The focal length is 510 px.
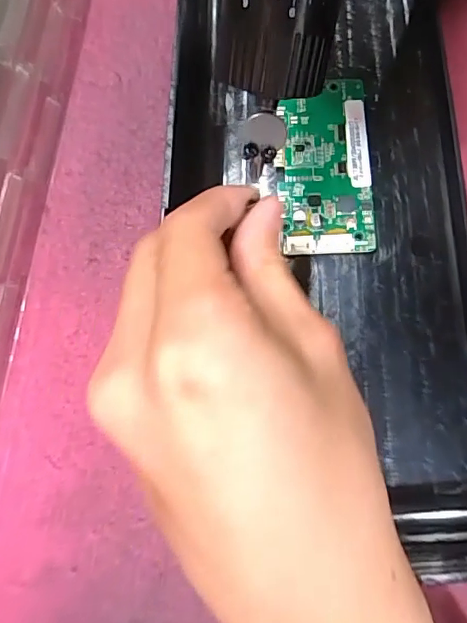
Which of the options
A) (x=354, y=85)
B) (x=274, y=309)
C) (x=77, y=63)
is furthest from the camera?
(x=77, y=63)

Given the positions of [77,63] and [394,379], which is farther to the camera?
[77,63]

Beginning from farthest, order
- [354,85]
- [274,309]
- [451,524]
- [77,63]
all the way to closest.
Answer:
1. [77,63]
2. [354,85]
3. [451,524]
4. [274,309]

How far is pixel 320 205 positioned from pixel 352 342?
6.6 cm

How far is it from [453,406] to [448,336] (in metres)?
0.031

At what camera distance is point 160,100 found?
27.5 centimetres

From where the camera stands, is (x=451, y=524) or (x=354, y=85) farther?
(x=354, y=85)

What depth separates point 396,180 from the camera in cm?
25.0

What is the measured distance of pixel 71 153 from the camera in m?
0.280

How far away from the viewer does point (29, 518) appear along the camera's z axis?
265 mm

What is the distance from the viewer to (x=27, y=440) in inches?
10.57

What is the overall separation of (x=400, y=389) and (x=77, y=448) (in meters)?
0.144

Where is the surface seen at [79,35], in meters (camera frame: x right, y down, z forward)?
(-0.089, -0.159, 0.284)

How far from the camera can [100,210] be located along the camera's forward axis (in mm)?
273

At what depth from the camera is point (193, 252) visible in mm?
147

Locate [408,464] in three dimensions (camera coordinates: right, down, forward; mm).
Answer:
(78, 63, 238)

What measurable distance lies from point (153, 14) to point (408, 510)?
0.946ft

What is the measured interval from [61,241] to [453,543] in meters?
0.218

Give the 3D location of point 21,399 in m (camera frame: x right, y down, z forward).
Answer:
(-0.091, 0.033, 0.271)

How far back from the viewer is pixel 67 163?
280 mm

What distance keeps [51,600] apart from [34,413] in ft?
0.232

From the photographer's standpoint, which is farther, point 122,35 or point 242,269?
point 122,35

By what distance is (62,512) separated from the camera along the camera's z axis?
263 millimetres
